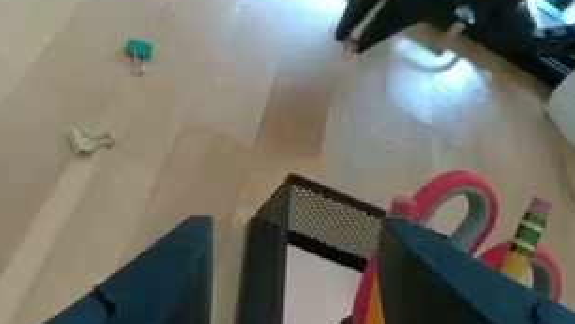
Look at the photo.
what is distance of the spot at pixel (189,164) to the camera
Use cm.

35.5 cm

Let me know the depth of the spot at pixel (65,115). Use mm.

330 mm

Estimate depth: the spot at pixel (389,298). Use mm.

101 mm

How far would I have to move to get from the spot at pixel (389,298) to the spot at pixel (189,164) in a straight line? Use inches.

10.5 in

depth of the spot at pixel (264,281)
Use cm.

30.7 cm

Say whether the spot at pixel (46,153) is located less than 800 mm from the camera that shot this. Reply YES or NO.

YES

